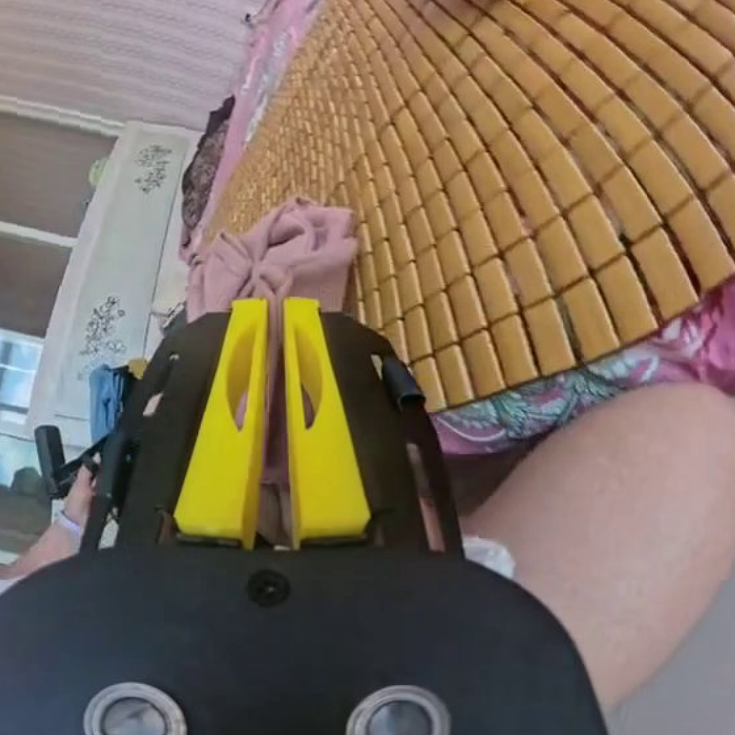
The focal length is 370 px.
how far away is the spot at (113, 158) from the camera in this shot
It's 55.6 inches away.

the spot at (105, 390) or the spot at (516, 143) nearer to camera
The spot at (516, 143), I think.

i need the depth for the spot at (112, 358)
Depth: 47.9 inches.

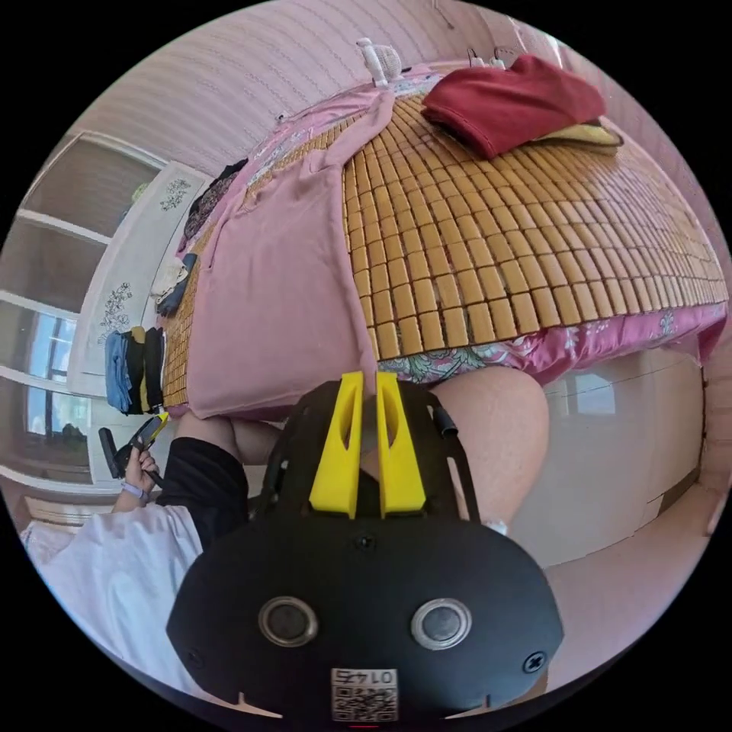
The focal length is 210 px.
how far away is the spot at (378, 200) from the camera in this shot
It's 9.7 inches away.

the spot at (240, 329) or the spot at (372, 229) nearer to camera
The spot at (372, 229), I think.

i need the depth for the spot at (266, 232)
Depth: 14.0 inches.

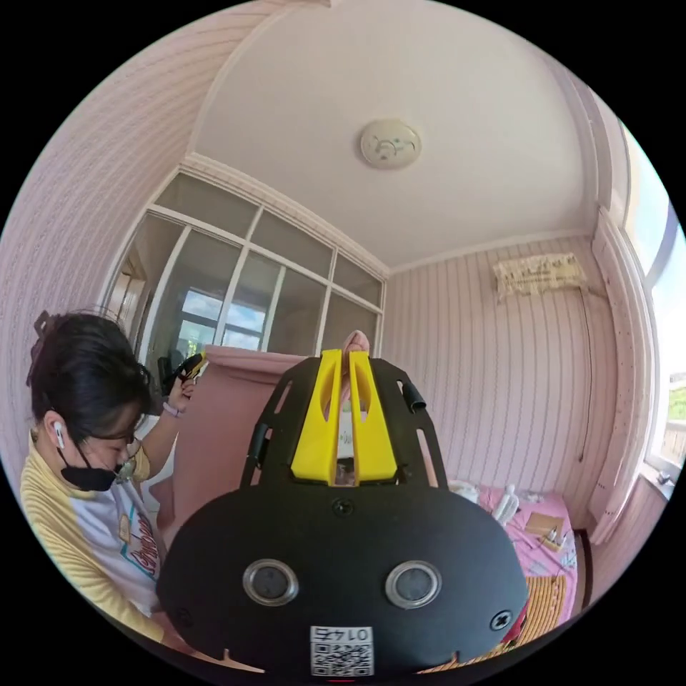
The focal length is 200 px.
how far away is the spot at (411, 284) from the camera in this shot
It's 91.4 inches away.

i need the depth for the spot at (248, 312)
Depth: 64.0 inches.

